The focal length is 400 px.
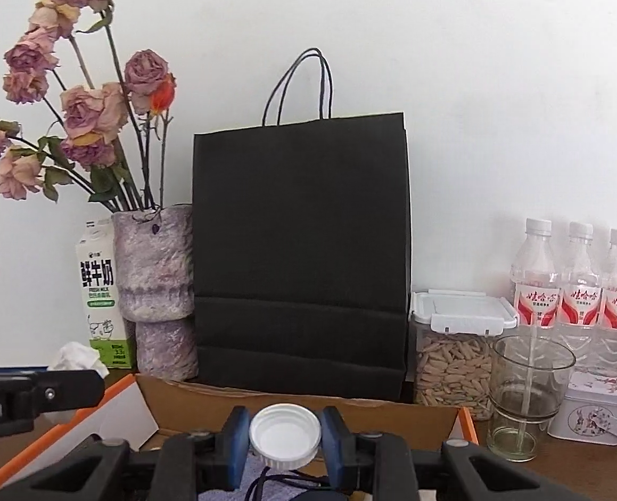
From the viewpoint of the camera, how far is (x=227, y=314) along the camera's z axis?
45.9 cm

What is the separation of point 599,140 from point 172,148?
60.9cm

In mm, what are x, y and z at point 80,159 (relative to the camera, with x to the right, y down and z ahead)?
(-256, -115, 394)

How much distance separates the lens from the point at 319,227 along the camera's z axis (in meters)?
0.415

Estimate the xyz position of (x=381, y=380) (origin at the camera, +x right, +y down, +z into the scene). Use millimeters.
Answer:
(81, 138, 406)

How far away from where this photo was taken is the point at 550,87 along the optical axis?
0.416m

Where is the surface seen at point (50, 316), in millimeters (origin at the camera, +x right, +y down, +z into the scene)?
(-558, 121, 720)

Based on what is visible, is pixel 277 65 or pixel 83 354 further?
pixel 277 65

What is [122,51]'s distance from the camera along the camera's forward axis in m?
0.582

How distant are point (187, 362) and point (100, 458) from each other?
0.472 metres

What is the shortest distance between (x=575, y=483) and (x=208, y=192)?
19.72 inches

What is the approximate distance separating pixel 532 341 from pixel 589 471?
0.152 meters

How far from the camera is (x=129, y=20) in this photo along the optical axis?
1.872 feet

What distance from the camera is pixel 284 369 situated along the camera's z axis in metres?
0.443

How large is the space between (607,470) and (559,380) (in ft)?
0.430

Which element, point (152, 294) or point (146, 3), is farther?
point (146, 3)

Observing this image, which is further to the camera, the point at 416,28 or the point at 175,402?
the point at 416,28

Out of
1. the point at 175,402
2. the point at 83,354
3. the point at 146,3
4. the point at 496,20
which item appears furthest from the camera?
the point at 146,3

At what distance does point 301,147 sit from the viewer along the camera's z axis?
0.417 metres

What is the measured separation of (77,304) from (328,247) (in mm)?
557

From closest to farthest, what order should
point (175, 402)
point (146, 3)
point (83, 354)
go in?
point (83, 354), point (175, 402), point (146, 3)

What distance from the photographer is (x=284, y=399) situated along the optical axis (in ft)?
1.091

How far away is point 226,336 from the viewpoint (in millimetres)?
463
